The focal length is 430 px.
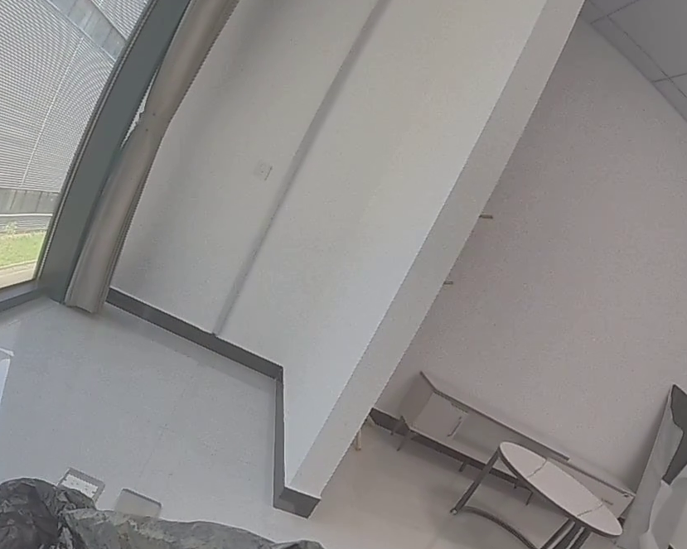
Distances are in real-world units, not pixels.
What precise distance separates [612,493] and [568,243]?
72.33 inches

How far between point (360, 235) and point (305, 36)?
1.194m

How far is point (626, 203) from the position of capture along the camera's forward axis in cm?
265.7

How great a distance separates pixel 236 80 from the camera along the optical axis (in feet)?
7.459

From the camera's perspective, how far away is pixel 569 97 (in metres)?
2.552

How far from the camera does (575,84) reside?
2.555 m

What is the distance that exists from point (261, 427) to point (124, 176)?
4.526ft

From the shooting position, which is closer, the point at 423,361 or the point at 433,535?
the point at 433,535

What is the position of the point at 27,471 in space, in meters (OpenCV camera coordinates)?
(-0.820, 0.478, 0.852)

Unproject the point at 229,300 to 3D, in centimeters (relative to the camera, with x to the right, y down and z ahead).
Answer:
(-65.8, 14.3, 242.4)

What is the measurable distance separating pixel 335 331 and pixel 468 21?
1.534 m

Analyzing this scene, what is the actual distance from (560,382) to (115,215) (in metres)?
2.885

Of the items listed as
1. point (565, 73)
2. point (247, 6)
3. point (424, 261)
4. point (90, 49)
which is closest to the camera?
point (424, 261)

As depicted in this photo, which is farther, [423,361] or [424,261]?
[423,361]

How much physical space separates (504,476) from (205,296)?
232.1 cm

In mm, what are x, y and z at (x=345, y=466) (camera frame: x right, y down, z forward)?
(16, 878, 1838)

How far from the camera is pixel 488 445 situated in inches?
95.83

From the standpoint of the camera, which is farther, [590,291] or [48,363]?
[590,291]

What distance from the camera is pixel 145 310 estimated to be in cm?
231.4

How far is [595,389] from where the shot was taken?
2.755 meters

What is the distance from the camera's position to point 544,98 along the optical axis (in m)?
2.519

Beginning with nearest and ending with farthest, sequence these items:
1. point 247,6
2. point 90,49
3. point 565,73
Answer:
point 90,49 < point 247,6 < point 565,73

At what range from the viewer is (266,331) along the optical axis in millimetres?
2475
